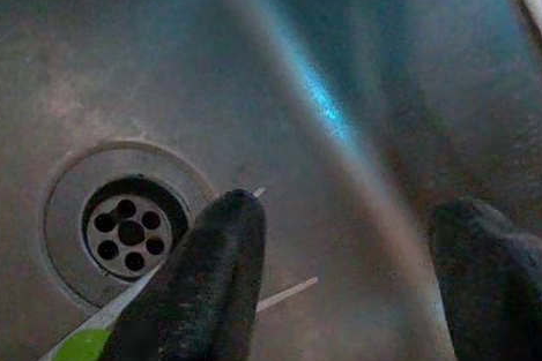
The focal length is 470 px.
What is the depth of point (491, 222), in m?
0.082
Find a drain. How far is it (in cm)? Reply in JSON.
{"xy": [119, 208], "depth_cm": 21.3}
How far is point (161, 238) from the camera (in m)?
0.220
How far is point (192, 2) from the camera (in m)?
0.266
